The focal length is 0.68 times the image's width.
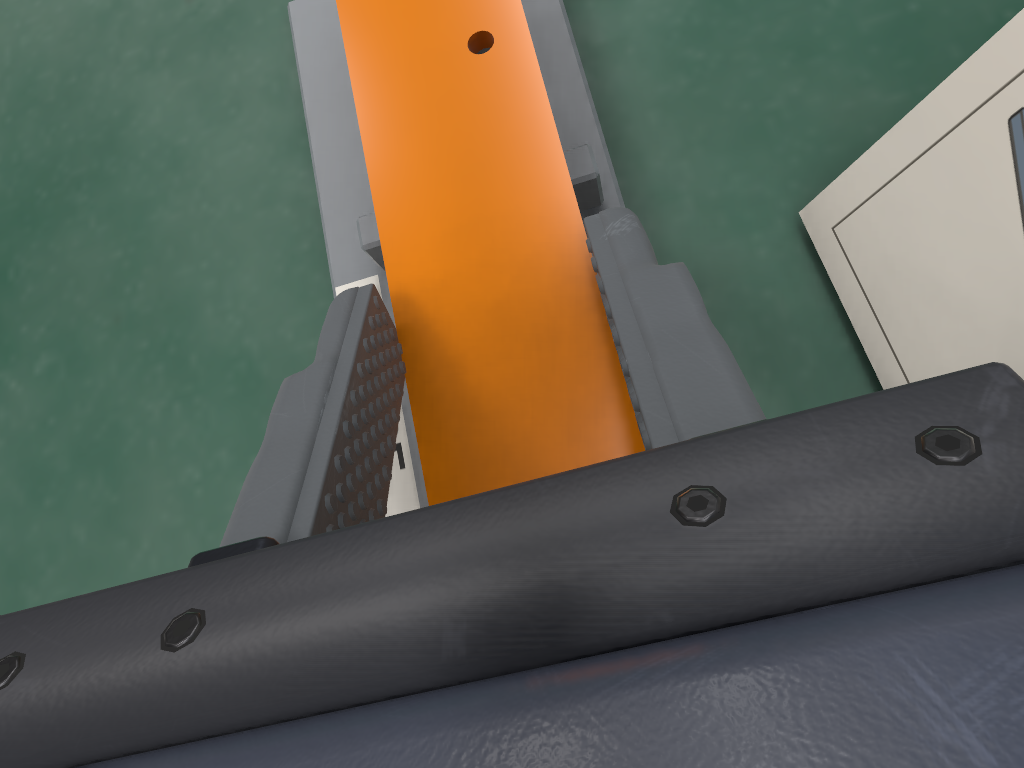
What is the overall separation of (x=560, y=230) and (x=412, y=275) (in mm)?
35

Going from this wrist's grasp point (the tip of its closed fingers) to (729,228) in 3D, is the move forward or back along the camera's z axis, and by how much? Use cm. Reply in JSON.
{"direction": "forward", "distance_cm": 3.1}

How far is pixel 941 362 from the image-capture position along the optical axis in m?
0.148

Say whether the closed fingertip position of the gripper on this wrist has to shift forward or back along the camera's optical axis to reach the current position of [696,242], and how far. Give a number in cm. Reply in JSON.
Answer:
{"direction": "forward", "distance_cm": 3.1}

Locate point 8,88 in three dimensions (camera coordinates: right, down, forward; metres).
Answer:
(-0.180, -0.106, 0.253)

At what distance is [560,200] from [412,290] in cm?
3.9

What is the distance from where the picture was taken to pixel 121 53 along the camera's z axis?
246mm

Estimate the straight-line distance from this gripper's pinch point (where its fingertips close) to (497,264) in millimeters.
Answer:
6

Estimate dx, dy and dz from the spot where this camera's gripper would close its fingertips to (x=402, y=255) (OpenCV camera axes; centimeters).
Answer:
(-2.0, -0.9, 0.8)

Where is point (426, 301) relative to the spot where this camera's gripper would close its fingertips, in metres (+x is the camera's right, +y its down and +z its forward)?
(-0.014, 0.002, 0.004)

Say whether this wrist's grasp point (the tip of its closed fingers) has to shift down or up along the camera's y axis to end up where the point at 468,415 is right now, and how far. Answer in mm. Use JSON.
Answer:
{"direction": "down", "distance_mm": 27}

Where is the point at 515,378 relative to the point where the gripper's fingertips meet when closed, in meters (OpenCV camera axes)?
(0.005, 0.020, -0.005)

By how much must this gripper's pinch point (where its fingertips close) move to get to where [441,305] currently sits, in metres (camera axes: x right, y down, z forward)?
(-0.011, 0.003, 0.003)

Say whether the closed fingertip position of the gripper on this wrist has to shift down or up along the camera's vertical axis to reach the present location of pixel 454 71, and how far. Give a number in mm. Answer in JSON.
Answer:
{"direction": "up", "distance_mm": 55}

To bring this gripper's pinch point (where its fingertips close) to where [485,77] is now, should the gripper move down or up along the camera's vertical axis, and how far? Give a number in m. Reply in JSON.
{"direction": "up", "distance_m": 0.053}

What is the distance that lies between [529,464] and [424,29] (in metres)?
0.113

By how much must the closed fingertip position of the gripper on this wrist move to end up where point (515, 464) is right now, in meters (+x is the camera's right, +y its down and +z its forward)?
(0.005, 0.037, -0.009)

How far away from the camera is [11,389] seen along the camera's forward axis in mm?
221

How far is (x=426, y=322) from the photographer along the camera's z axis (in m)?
0.157

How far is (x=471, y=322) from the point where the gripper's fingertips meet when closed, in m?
0.008
